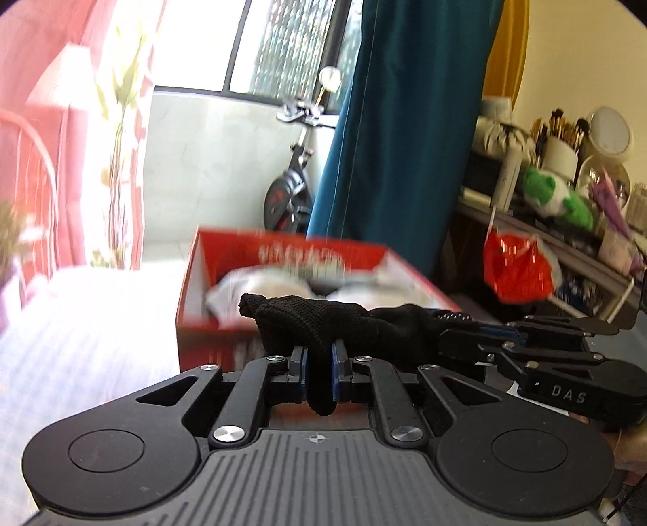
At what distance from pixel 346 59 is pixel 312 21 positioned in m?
0.44

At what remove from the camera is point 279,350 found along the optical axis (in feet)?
0.48

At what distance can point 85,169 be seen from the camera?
0.48m

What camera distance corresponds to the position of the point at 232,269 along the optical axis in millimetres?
439

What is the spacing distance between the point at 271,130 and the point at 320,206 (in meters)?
1.64

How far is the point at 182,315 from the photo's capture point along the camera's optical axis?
22.7 cm

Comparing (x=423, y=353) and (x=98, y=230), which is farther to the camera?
(x=98, y=230)

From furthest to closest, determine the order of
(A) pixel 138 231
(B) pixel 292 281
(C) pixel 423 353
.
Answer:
(A) pixel 138 231, (B) pixel 292 281, (C) pixel 423 353

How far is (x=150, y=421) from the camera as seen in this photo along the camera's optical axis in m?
0.06

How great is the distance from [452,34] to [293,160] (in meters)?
1.41

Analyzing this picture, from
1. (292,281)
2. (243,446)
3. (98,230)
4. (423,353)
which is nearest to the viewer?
(243,446)

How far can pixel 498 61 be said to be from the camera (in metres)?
0.74

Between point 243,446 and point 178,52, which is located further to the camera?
point 178,52

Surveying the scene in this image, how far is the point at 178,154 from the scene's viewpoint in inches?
66.81

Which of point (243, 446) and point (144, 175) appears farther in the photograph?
point (144, 175)

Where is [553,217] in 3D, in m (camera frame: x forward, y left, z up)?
(0.525, -0.533, 0.126)

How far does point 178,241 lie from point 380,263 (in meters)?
1.80

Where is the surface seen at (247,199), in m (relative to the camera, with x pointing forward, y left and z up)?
(2.089, 0.508, 0.527)

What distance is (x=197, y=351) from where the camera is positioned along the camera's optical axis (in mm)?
227

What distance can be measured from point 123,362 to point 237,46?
215.1 centimetres

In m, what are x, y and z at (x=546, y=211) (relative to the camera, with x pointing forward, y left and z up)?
(0.535, -0.517, 0.141)

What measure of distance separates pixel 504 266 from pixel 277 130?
75.14 inches

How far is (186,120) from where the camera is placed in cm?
162.8
